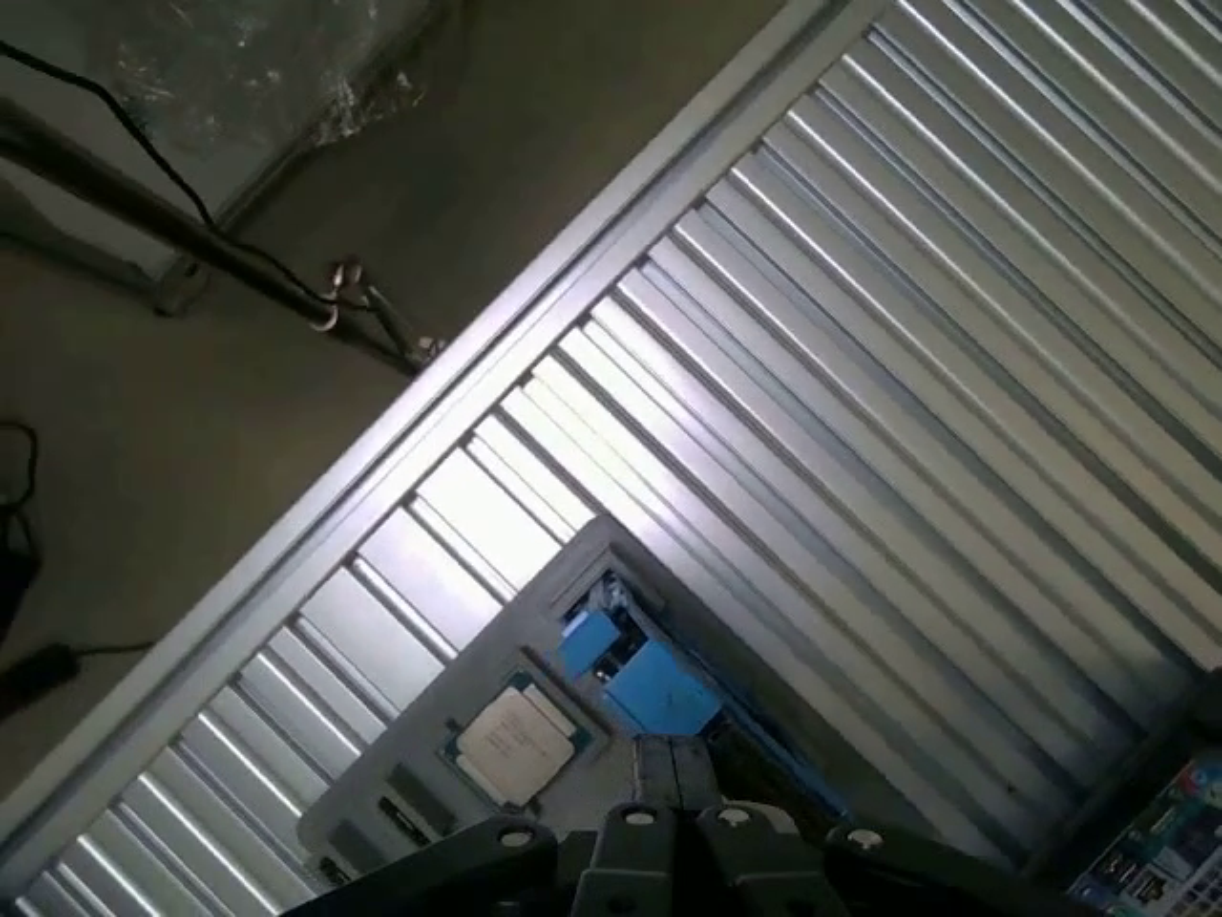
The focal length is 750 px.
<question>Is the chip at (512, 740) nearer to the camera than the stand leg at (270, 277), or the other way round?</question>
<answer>The nearer one is the chip.</answer>
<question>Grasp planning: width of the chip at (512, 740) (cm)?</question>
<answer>That'd be about 4.8 cm.</answer>
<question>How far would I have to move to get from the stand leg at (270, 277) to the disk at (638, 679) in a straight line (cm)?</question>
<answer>Straight line: 34.8 cm.</answer>
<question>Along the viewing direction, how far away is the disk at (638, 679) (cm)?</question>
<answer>Estimated at 19.2 cm.</answer>
